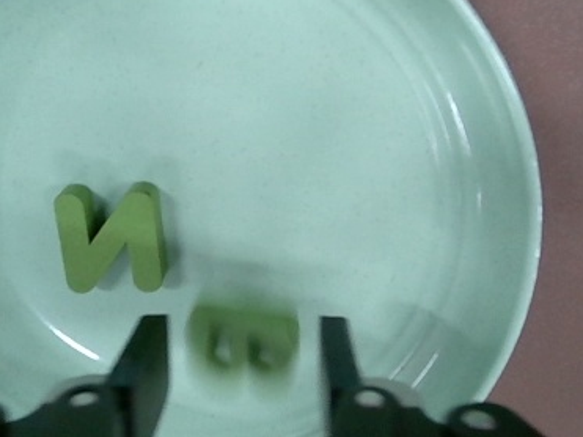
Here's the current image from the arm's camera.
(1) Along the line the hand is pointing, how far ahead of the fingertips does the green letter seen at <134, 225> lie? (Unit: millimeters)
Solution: 12mm or so.
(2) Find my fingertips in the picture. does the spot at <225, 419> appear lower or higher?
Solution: In the picture, the spot at <225, 419> appears lower than the fingertips.
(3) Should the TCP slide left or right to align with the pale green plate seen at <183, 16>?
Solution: The pale green plate seen at <183, 16>? left.
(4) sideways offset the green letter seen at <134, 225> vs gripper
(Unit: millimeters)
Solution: About 31mm left, I think.
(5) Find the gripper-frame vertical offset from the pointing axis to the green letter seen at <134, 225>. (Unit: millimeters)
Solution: It's 38mm up in the gripper's frame.
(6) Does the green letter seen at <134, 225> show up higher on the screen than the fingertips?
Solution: Yes.
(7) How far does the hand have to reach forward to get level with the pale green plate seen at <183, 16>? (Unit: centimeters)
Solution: About 0.9cm.
